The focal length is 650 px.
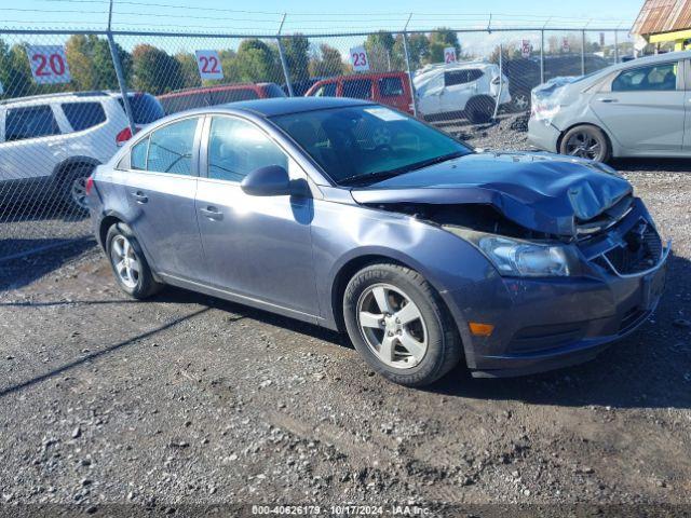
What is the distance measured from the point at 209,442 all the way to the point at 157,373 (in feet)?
3.56

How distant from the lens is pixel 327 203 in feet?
12.9

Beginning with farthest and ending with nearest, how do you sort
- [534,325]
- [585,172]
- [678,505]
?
[585,172] > [534,325] > [678,505]

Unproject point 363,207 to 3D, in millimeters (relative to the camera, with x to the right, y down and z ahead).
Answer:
(104, -300, 3775)

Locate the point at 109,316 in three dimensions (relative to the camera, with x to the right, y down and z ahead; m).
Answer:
(-2.06, 0.50, 5.62)

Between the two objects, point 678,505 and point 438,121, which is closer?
point 678,505

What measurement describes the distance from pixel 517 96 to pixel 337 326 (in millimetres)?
19652

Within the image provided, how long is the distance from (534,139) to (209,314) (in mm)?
6240

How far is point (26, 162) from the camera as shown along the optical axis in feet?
31.4

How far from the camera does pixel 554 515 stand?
2.66 meters

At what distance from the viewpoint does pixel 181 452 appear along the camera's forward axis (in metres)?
3.39

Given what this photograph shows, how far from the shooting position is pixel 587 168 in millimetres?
4109

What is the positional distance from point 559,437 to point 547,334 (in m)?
0.52

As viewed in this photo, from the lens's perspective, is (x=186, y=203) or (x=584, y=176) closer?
(x=584, y=176)

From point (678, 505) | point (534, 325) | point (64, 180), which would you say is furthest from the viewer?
point (64, 180)

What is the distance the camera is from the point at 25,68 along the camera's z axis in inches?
391

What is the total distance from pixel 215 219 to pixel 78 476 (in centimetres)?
194

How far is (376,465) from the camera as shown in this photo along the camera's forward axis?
3.10 m

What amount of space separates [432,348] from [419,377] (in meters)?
0.22

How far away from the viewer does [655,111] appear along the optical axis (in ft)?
27.3

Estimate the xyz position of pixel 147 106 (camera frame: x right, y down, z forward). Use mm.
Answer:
(-3091, -2383, 10062)

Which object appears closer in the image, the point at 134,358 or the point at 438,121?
the point at 134,358

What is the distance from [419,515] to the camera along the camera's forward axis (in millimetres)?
2746
